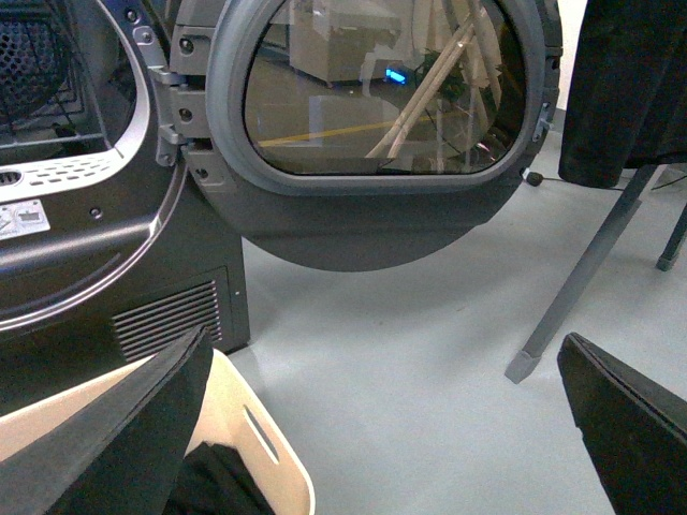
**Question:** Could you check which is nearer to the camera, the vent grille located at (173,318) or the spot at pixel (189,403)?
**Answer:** spot at pixel (189,403)

